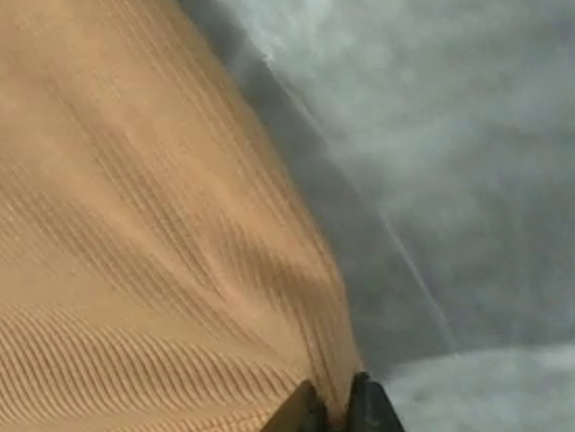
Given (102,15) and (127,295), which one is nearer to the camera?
(102,15)

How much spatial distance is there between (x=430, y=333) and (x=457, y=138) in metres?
0.040

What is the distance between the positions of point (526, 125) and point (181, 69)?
0.055 meters

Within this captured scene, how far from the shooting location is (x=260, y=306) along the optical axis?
143 millimetres

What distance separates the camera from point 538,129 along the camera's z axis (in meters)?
0.130

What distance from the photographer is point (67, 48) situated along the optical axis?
0.421 ft

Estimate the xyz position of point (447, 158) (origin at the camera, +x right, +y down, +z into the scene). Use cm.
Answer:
(2.7, -0.9, 13.5)

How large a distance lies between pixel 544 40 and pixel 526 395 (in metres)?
0.072

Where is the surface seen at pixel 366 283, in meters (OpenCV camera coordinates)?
(0.015, 0.013, 0.149)

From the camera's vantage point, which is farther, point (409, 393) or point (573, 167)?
point (409, 393)

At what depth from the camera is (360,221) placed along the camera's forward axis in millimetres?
143

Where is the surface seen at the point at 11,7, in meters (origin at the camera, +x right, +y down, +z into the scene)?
(-0.040, -0.030, 0.127)

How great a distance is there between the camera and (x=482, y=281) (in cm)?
14.6

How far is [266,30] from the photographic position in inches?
5.09

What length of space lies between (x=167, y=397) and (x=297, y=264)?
40 mm

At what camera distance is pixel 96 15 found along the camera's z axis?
0.125m

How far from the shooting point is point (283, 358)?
14.8 cm

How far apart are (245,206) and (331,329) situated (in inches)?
1.07

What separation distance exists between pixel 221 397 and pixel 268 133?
0.052 metres

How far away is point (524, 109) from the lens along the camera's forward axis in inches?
5.08

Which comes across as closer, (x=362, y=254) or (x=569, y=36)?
(x=569, y=36)
